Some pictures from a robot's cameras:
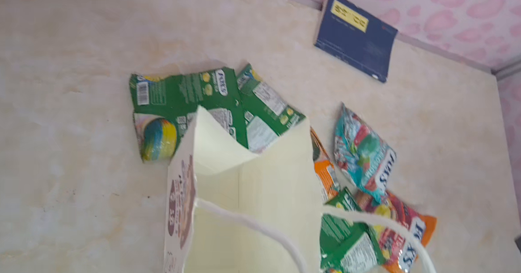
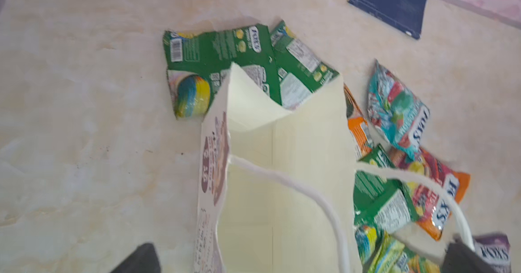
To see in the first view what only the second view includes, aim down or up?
down
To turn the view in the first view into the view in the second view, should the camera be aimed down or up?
down
